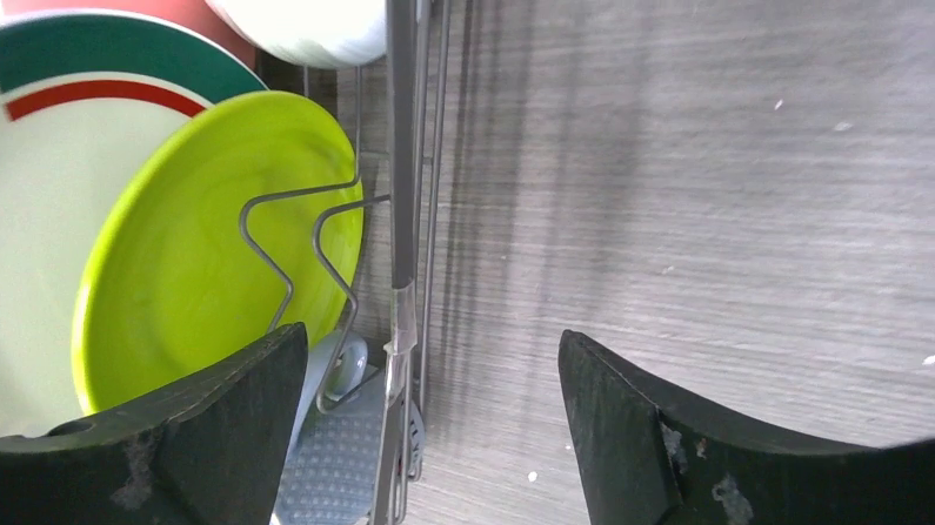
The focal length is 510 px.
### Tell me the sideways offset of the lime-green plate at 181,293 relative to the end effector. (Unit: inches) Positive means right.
-3.6

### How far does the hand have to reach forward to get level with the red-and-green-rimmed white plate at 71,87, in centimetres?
8.4

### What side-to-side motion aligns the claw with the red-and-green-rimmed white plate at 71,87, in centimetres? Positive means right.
-12.7

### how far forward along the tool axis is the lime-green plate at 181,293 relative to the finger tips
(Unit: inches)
1.3

